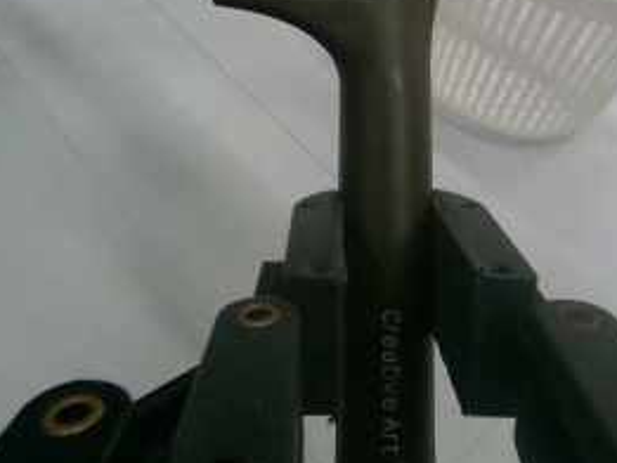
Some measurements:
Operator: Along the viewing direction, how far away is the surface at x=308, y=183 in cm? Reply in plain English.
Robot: From the lens, the surface at x=308, y=183 is about 25.6 centimetres away.
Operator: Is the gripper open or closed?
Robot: Closed on something
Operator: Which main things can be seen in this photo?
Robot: Gripper fingers, dark handled item, white slatted basket
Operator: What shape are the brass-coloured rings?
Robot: The brass-coloured rings are round.
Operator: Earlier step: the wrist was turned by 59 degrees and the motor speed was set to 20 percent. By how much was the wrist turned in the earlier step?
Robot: The wrist was turned by 59 degrees.
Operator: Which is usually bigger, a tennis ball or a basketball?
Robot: A basketball
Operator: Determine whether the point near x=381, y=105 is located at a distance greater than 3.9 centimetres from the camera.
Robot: Yes.
